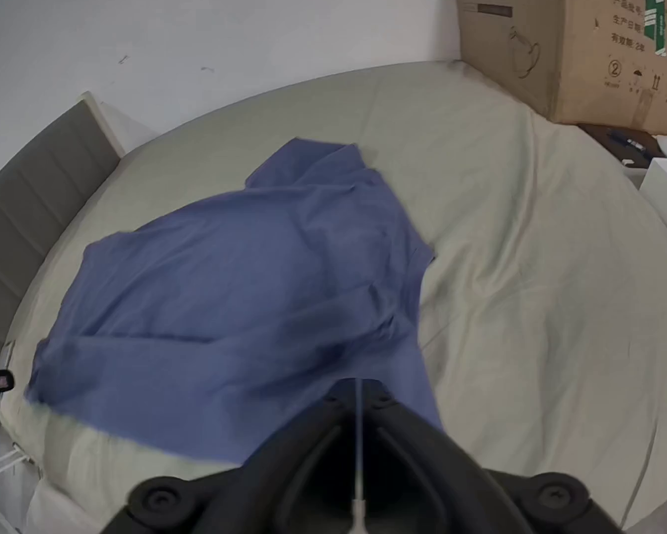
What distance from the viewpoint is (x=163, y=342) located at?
267mm

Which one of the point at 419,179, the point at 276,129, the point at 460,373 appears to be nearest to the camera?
the point at 460,373

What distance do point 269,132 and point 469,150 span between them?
0.425 meters

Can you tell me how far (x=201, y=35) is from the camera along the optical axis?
71.1 centimetres

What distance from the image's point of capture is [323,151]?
406mm

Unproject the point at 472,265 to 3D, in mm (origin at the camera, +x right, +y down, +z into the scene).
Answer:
(132, -1, 248)

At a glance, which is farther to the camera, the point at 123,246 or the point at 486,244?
the point at 123,246

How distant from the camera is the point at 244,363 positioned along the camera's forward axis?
23.3 cm

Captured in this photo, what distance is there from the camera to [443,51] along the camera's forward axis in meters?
0.752

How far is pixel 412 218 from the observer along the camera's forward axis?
1.001ft

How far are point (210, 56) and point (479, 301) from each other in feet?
3.700

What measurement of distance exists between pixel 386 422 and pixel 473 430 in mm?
142

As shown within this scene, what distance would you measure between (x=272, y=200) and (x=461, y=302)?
263mm

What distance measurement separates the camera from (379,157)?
1.318 feet

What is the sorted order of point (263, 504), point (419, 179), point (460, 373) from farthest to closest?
point (419, 179) > point (460, 373) > point (263, 504)

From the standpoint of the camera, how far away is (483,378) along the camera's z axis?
0.185 meters

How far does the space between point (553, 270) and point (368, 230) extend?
19.6 cm

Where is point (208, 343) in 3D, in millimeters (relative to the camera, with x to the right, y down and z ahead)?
(-124, 75, 256)

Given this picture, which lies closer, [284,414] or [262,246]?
[284,414]

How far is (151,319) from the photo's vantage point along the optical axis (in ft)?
0.970

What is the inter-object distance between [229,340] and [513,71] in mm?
776

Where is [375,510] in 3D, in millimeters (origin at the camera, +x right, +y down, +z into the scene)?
(13, 91, 79)

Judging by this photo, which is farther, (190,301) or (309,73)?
(309,73)
